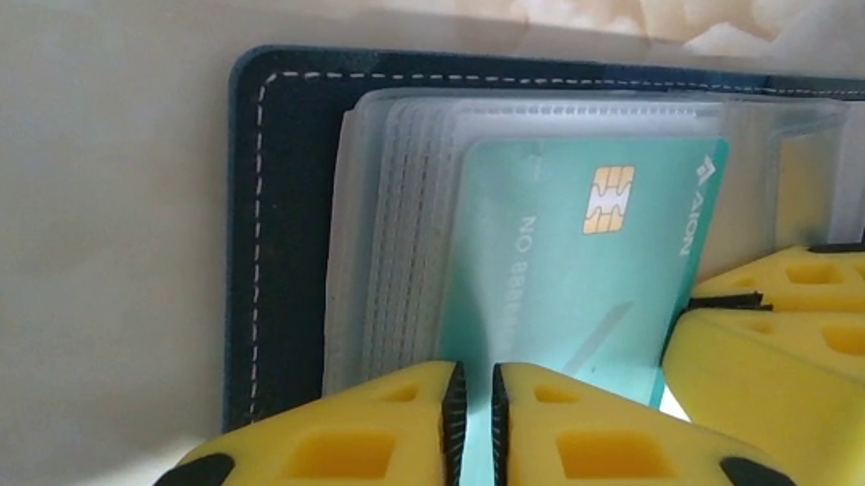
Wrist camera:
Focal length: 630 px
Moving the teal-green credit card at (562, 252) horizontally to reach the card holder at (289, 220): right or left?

left

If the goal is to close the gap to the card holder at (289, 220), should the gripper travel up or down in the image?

up

